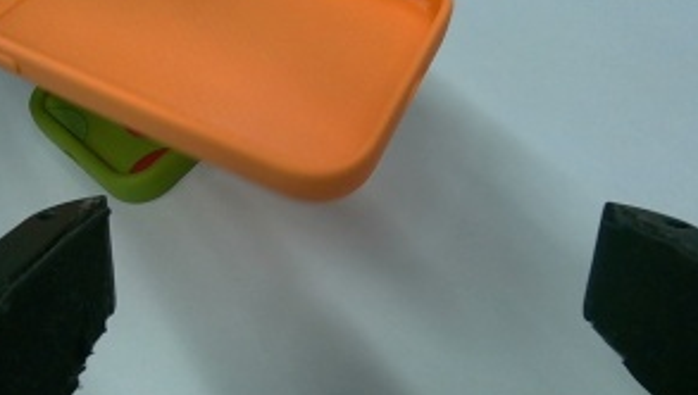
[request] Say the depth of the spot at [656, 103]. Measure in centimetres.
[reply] The camera sees the spot at [656, 103] at a depth of 21.0 centimetres.
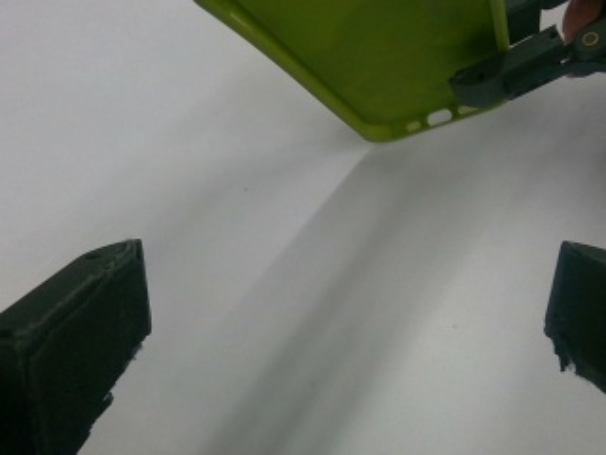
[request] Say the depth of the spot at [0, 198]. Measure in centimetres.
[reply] The camera sees the spot at [0, 198] at a depth of 21.0 centimetres.
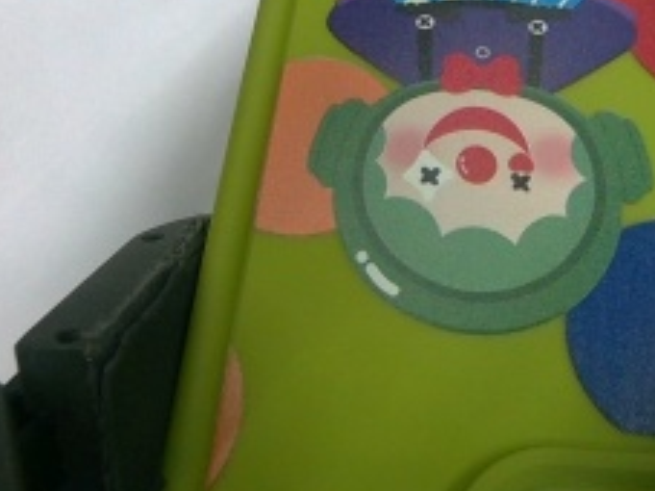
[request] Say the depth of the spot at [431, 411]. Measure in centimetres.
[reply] The camera sees the spot at [431, 411] at a depth of 7.2 centimetres.
